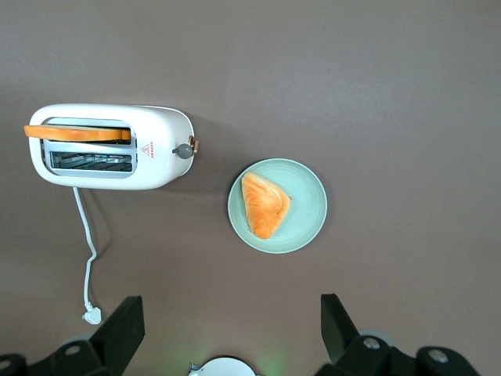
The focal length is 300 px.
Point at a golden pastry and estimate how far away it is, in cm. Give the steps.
Position in the image: (265, 204)
Endpoints: (242, 193), (282, 221)
Size in pixels = √((282 − 242)² + (221 − 193)²) = 49 px
Actual size ≈ 10.0 cm
Distance = focal length × actual size / size in pixels = 300 × 10.0 / 49 = 61.2 cm
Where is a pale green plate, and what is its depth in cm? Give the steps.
Position in the image: (313, 204)
Endpoints: (234, 184), (321, 227)
Size in pixels = √((321 − 234)² + (227 − 184)²) = 97 px
Actual size ≈ 20.0 cm
Distance = focal length × actual size / size in pixels = 300 × 20.0 / 97 = 61.9 cm
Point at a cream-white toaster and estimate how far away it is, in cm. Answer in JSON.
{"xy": [110, 146], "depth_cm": 45.8}
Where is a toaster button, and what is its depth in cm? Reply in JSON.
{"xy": [184, 151], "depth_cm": 47.4}
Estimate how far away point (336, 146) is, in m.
0.602
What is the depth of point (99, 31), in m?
0.567
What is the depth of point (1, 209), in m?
0.649
